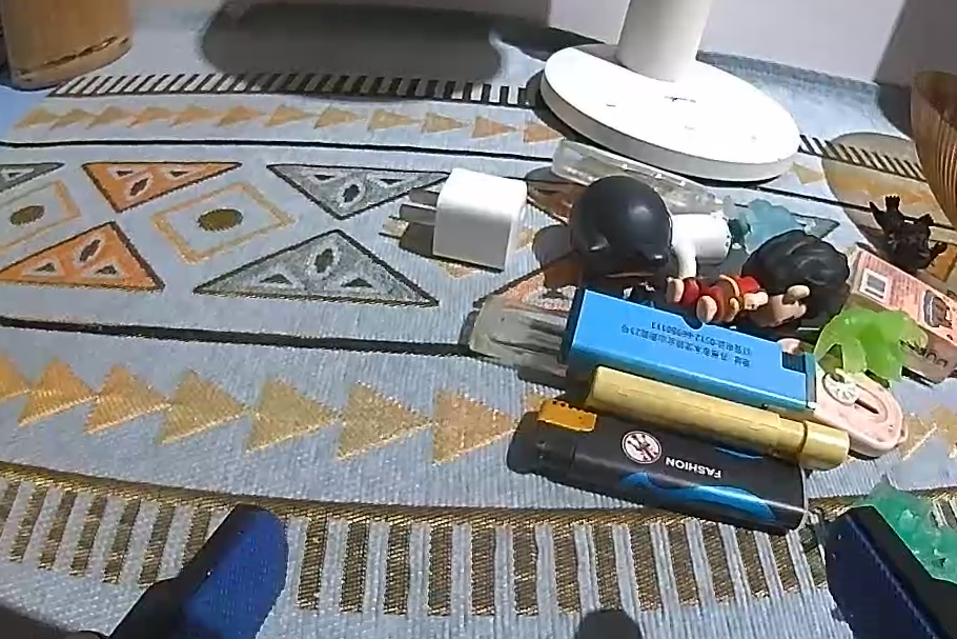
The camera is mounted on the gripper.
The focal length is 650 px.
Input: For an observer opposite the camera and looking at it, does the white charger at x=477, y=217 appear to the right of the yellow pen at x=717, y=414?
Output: yes
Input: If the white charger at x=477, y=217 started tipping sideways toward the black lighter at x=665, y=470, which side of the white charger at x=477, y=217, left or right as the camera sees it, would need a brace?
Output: right
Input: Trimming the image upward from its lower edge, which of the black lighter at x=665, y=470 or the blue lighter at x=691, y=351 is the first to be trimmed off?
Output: the black lighter
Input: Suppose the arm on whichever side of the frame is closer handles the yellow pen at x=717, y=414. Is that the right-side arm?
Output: yes
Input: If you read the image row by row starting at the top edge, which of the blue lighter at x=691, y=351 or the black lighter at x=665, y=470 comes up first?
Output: the blue lighter
